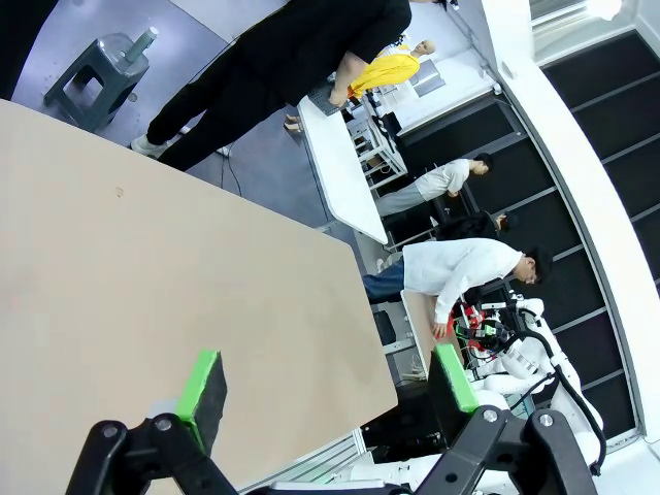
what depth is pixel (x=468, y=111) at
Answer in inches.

159.3 in.

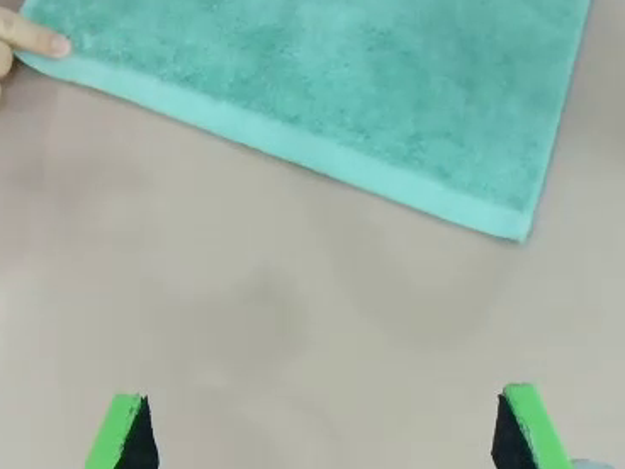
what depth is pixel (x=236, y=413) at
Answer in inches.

12.9 in.

